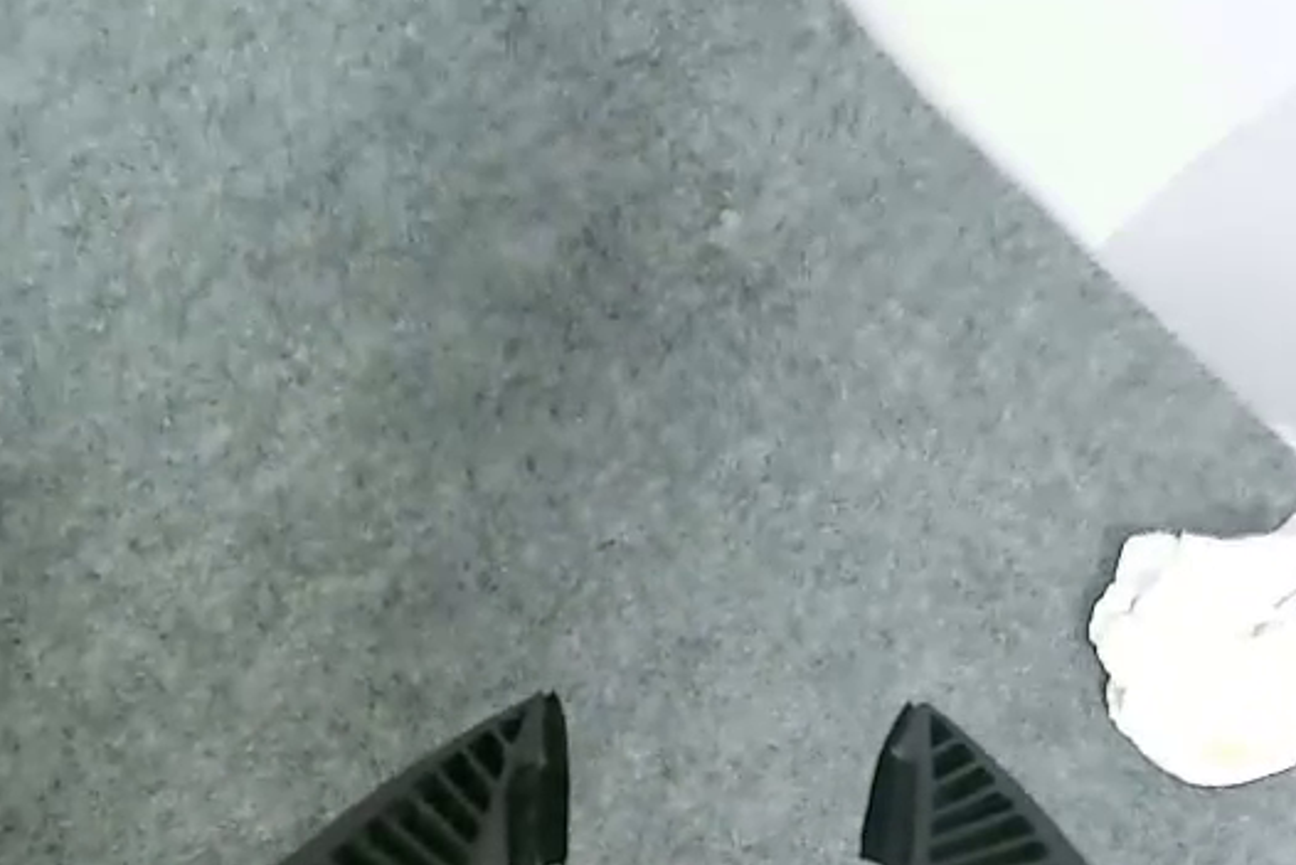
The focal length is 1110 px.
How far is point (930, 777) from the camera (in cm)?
11.7
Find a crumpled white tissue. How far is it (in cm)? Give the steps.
Pixel: (1235, 644)
Edges: (1220, 538), (1257, 776)
Size in the image = sqrt((1257 - 1220)^2 + (776 - 538)^2) = 241 px
Real size: about 6.4 cm
Depth = focal length * real size / size in the image = 1110 * 6.4 / 241 = 29.5 cm
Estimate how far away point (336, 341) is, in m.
0.285
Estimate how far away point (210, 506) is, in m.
0.273
